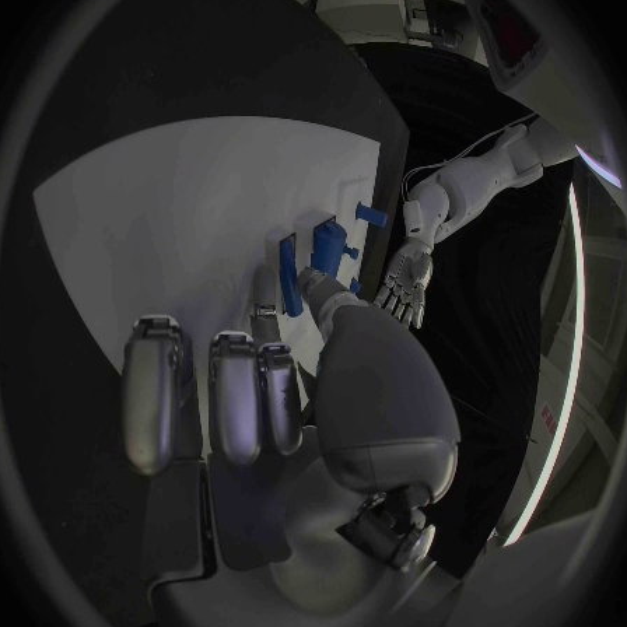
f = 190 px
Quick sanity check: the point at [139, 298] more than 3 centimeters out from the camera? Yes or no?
yes
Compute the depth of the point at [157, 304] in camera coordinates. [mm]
Its depth is about 74 millimeters.
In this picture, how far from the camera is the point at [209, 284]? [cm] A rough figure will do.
It's about 10 centimeters away.
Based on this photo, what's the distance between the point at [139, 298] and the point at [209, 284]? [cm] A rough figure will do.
It comes to 4 centimeters.
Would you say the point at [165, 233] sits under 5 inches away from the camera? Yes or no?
yes
